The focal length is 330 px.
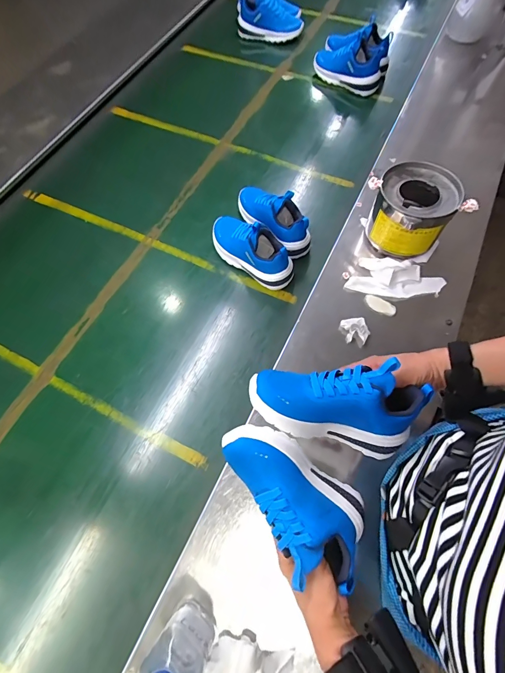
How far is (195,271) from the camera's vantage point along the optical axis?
692mm

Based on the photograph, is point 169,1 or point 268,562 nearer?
point 268,562

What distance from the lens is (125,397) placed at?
0.584 metres

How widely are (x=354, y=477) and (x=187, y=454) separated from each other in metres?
0.270

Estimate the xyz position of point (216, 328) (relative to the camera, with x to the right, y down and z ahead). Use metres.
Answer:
(-0.070, -0.015, 0.640)

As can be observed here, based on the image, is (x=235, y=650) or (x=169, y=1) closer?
(x=235, y=650)

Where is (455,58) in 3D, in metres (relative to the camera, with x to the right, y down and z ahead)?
(0.601, -0.825, 0.985)

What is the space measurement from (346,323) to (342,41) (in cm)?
83.1

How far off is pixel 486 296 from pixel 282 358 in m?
1.282

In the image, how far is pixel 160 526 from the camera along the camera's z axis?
500 millimetres

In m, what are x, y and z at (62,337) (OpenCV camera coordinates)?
(-0.363, 0.002, 0.637)

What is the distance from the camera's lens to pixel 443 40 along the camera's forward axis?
971mm

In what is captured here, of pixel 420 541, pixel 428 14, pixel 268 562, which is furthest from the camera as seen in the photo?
pixel 428 14

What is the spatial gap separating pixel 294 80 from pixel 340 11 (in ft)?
1.119

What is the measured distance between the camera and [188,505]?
51.5 cm

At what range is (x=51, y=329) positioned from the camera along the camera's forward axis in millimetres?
642

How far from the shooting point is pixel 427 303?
618mm

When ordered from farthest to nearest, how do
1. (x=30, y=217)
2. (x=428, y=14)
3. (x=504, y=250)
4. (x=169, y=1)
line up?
(x=504, y=250) → (x=169, y=1) → (x=428, y=14) → (x=30, y=217)

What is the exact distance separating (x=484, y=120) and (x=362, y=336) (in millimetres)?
1179

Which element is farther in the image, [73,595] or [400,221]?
[400,221]

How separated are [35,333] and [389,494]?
2.170 ft

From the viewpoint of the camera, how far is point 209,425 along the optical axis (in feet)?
1.832

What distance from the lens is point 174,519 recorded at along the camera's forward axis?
506 millimetres
